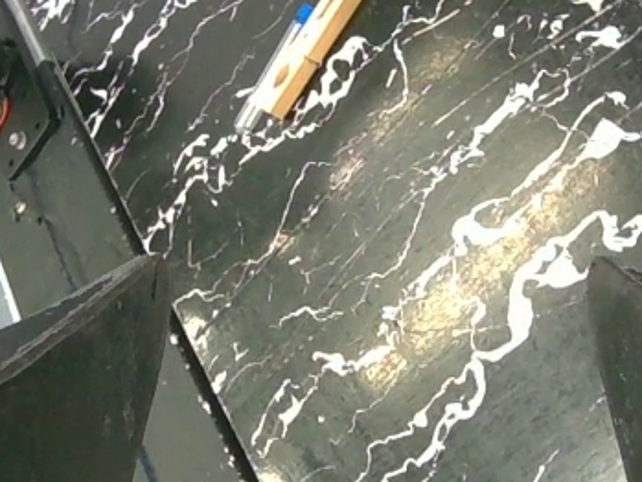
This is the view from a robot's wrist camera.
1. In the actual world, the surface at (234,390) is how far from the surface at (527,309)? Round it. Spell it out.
Eighteen centimetres.
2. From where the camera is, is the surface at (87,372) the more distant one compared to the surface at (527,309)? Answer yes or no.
No.
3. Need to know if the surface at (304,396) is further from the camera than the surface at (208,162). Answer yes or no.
No.
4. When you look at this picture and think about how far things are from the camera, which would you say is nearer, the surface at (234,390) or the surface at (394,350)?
The surface at (394,350).
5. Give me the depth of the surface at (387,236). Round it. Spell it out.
Thirty-seven centimetres.
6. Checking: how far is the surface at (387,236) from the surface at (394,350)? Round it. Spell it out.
Six centimetres.
